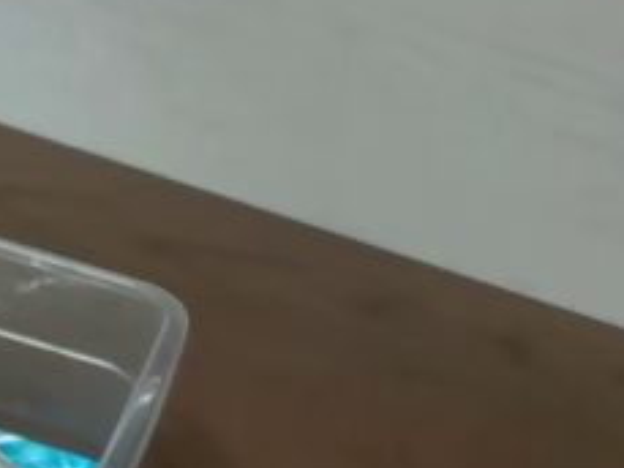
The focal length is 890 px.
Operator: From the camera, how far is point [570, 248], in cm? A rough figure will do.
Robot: 60 cm
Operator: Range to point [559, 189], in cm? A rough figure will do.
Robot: 59 cm
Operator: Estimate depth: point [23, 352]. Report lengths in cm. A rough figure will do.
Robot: 30 cm
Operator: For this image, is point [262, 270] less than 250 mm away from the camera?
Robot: no
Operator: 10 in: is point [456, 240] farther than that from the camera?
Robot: yes
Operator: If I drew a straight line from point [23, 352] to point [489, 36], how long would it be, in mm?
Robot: 362 mm
